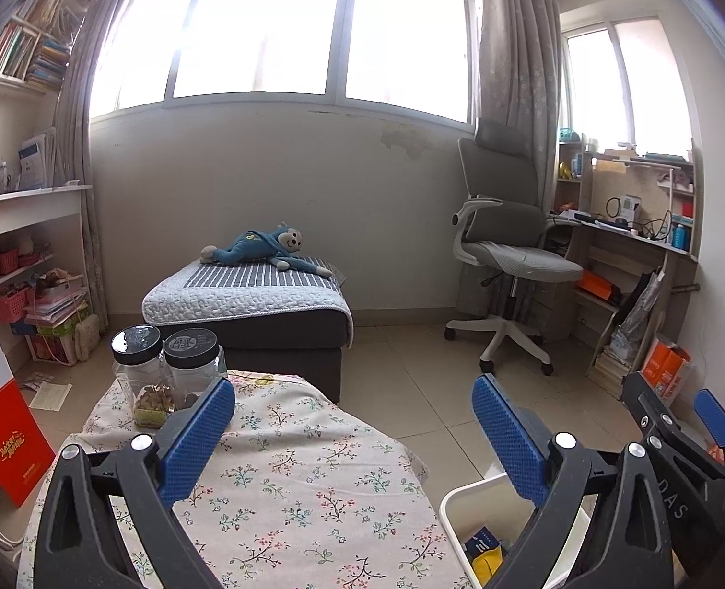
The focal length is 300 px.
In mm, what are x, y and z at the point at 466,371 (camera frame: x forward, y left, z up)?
(1143, -430, -315)

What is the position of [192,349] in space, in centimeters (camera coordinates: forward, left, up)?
(38.1, 25.2, -8.1)

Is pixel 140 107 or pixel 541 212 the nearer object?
pixel 140 107

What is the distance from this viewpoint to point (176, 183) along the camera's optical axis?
1024 millimetres

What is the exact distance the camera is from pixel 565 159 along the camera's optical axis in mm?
1437

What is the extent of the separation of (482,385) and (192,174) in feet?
4.350

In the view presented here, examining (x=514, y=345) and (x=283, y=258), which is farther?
(x=514, y=345)

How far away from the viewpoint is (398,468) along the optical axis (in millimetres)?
392

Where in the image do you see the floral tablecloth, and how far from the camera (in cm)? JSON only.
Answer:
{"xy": [283, 479], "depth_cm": 35.4}

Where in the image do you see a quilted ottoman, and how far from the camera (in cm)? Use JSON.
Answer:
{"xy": [245, 297], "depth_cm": 69.4}

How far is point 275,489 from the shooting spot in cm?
33.3

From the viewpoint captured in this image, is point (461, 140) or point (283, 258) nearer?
point (283, 258)

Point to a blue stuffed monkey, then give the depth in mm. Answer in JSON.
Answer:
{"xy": [264, 251], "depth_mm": 965}

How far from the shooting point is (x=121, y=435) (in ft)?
1.073

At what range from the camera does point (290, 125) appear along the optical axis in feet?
3.588

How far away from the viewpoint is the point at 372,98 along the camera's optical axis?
1.168 metres

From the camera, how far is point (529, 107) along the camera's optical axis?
3.894ft

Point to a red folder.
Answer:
[10, 441]

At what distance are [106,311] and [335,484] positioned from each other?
1389 mm

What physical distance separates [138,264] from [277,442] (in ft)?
3.850

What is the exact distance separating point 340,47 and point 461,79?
67.0cm
